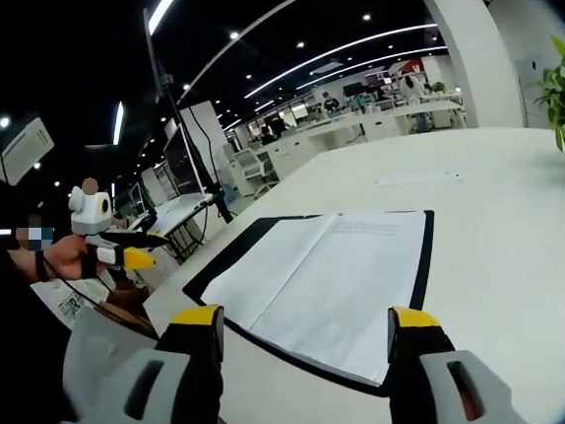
The depth of the spot at <157, 245> is 33.5 cm.
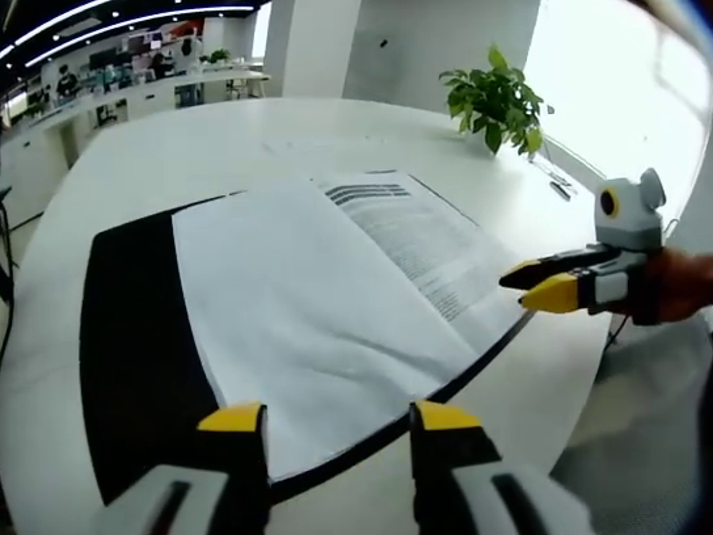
The depth of the spot at <518, 87> is 64.9 cm.
